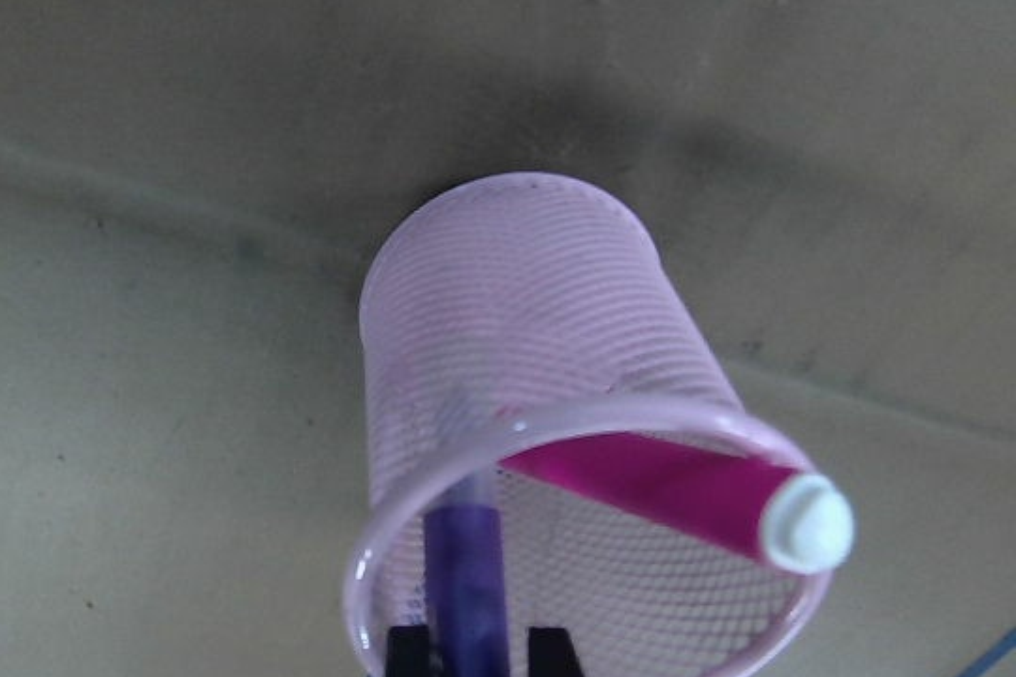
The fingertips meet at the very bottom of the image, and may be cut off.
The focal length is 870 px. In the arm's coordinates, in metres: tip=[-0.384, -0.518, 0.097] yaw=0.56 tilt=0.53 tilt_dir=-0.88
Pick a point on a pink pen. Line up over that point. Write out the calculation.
Pink pen: pixel (659, 488)
Spot straight below the gripper: (485, 669)
Gap right in the picture ≈ 0.032 m
Gap up in the picture ≈ 0.029 m
Picture right, in the arm's axes = (cos(yaw), sin(yaw)) = (cos(0.56), sin(0.56)) = (0.847, 0.531)
Picture up, in the arm's axes = (-sin(yaw), cos(yaw)) = (-0.531, 0.847)
Move = gap right × picture right + gap up × picture up = 0.032 × (0.847, 0.531) + 0.029 × (-0.531, 0.847) = (0.012, 0.042) m
Target = tip + move = (-0.384, -0.518) + (0.012, 0.042) = (-0.372, -0.476) m
Distance to move = √(0.012² + 0.042²) = 0.044 m
Already lined up (within 0.02 m)? 0.044 ≥ 0.02, so no
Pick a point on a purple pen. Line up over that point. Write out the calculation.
Purple pen: pixel (471, 589)
Spot straight below the gripper: (485, 669)
Gap right in the picture ≈ -0.003 m
Gap up in the picture ≈ 0.020 m
Picture right, in the arm's axes = (cos(yaw), sin(yaw)) = (cos(0.56), sin(0.56)) = (0.847, 0.531)
Picture up, in the arm's axes = (-sin(yaw), cos(yaw)) = (-0.531, 0.847)
Move = gap right × picture right + gap up × picture up = -0.003 × (0.847, 0.531) + 0.020 × (-0.531, 0.847) = (-0.013, 0.015) m
Target = tip + move = (-0.384, -0.518) + (-0.013, 0.015) = (-0.397, -0.503) m
Distance to move = √((-0.013)² + 0.015²) = 0.01985 m
Already lined up (within 0.02 m)? 0.01985 < 0.02, so yes
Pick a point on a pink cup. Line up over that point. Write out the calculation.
Pink cup: pixel (527, 298)
Spot straight below the gripper: (485, 669)
Gap right in the picture ≈ 0.014 m
Gap up in the picture ≈ 0.050 m
Picture right, in the arm's axes = (cos(yaw), sin(yaw)) = (cos(0.56), sin(0.56)) = (0.847, 0.531)
Picture up, in the arm's axes = (-sin(yaw), cos(yaw)) = (-0.531, 0.847)
Move = gap right × picture right + gap up × picture up = 0.014 × (0.847, 0.531) + 0.050 × (-0.531, 0.847) = (-0.015, 0.050) m
Target = tip + move = (-0.384, -0.518) + (-0.015, 0.050) = (-0.399, -0.468) m
Distance to move = √((-0.015)² + 0.050²) = 0.052 m
Already lined up (within 0.02 m)? 0.052 ≥ 0.02, so no
